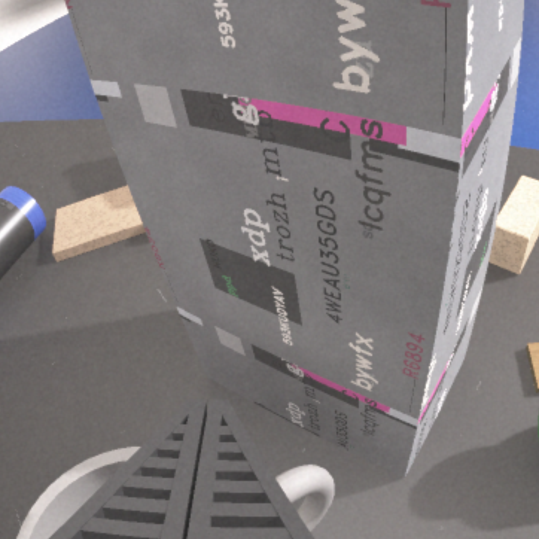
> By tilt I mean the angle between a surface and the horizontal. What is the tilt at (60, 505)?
Approximately 89 degrees.
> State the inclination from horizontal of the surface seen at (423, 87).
Approximately 90 degrees.
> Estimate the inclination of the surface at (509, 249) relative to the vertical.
Approximately 0 degrees.
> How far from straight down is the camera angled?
Approximately 46 degrees.
